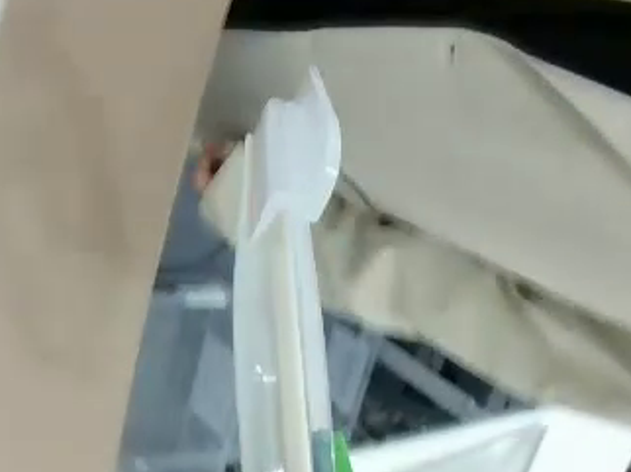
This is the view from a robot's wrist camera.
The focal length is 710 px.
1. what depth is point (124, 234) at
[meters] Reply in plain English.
The depth is 0.467 m.
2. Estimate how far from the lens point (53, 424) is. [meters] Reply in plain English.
That's 0.474 m.
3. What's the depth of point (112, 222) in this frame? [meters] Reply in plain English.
Maybe 0.457 m.
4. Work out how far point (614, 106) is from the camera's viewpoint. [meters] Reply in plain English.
Point (614, 106) sits about 0.374 m away.
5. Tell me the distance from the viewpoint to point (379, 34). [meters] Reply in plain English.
Roughly 0.452 m.
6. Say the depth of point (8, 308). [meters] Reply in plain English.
Looks like 0.428 m.
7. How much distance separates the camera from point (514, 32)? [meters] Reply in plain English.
I'd estimate 0.404 m.
